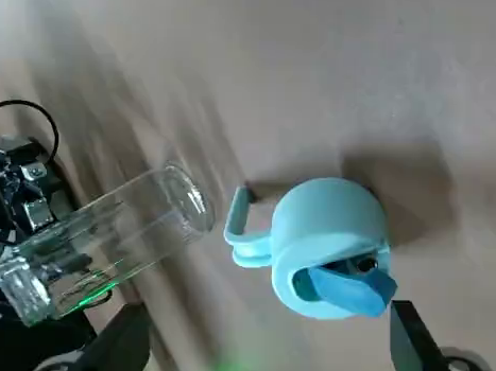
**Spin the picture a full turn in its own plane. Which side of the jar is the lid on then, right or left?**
right

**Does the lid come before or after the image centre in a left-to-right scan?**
after

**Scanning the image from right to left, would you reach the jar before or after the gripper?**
after

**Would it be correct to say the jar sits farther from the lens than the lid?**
yes

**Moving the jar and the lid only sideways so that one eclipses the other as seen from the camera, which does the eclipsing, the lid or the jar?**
the lid

